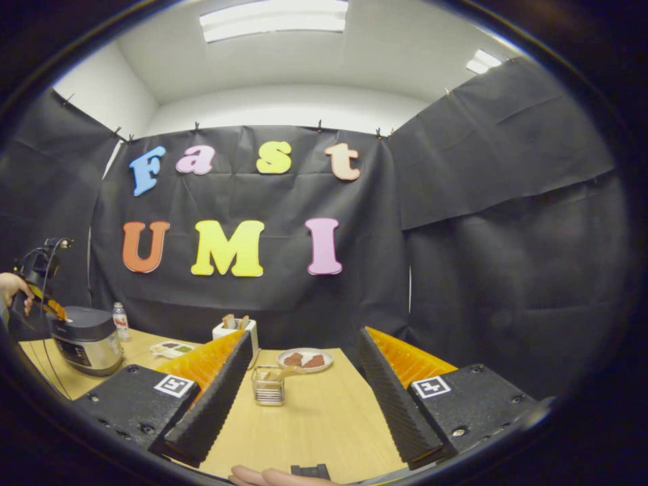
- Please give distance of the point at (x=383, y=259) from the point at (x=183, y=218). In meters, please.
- 1.081 metres
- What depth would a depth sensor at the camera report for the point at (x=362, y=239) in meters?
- 1.111 metres
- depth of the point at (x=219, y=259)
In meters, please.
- 0.970 metres
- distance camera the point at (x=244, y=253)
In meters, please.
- 1.004 metres
